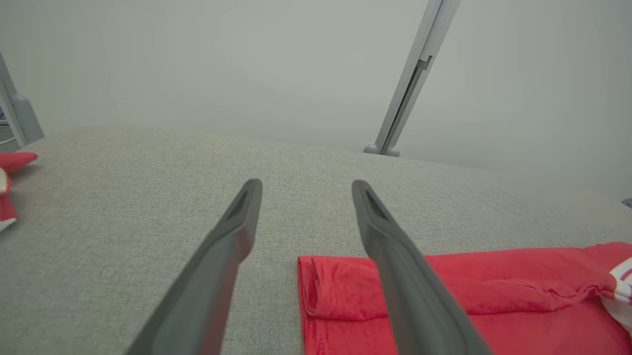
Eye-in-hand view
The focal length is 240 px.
Point column 183, row 212 is it farther from camera than point column 495, row 234?
Options: Yes | No
No
which is deeper point column 256, row 109 or point column 342, row 229
Options: point column 256, row 109 | point column 342, row 229
point column 256, row 109
distance from camera to point column 298, row 335?
Options: 15.7 centimetres | 31.6 centimetres | 44.8 centimetres | 22.3 centimetres
15.7 centimetres
What's the depth to point column 519, row 282?
Options: 11.2 centimetres | 19.8 centimetres
19.8 centimetres
Point column 324, row 221 — depth?
Options: 24.4 centimetres | 14.7 centimetres
24.4 centimetres
How far apart, point to point, are point column 519, row 282 and point column 298, row 335?
Options: 11.8 centimetres | 19.0 centimetres | 7.4 centimetres | 4.6 centimetres
19.0 centimetres
